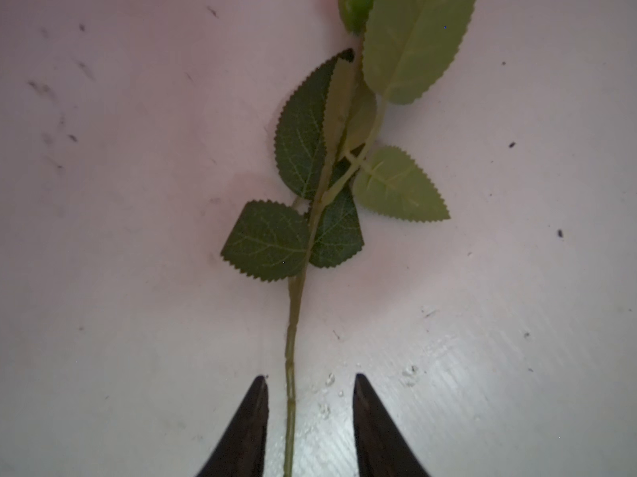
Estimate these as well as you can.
depth reading for point [213, 299] ... 0.135 metres
depth reading for the stem at [292, 372] ... 0.135 metres
depth reading for point [463, 313] ... 0.132 metres
depth reading for point [25, 66] ... 0.135 metres
depth reading for point [424, 81] ... 0.102 metres
depth reading for point [472, 410] ... 0.133 metres
est. distance point [463, 313] to the stem at [292, 372] ... 0.088 metres
distance from camera to point [618, 53] ... 0.127 metres
